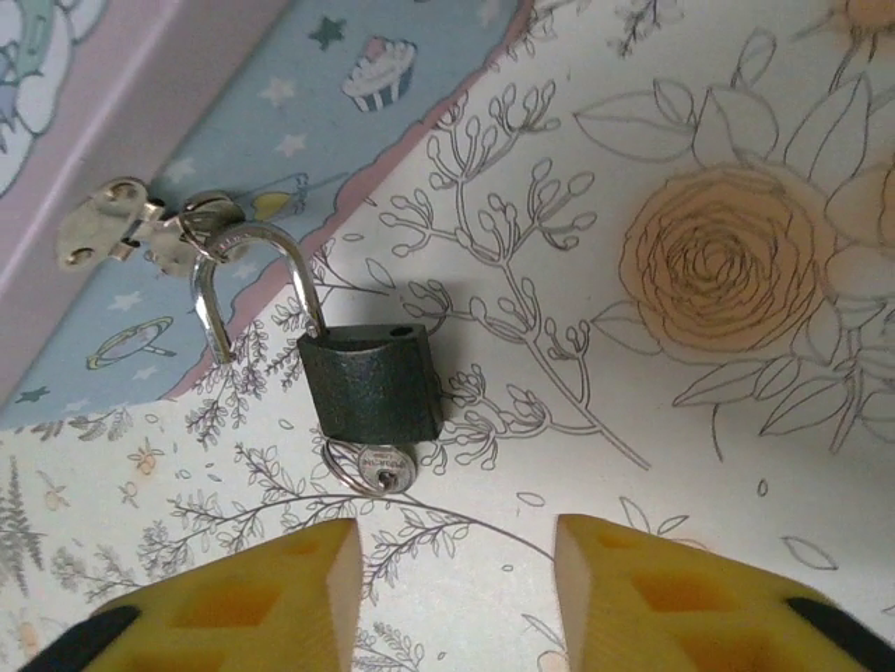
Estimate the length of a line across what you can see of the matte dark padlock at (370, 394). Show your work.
True size ≈ 3.0 cm
Edges: (364, 325), (376, 445)
Apparent size = √((376 − 364)² + (445 − 325)²) = 121 px
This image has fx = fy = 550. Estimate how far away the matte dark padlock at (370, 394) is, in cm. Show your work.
Depth = focal length × true size ÷ apparent size = 550 × 3.0 ÷ 121 = 13.6 cm
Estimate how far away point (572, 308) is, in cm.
12.5
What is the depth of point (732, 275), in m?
0.11
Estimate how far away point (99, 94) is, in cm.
7.9
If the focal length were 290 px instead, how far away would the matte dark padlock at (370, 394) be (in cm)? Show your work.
Depth = focal length × true size ÷ apparent size = 290 × 3.0 ÷ 121 = 7.2 cm
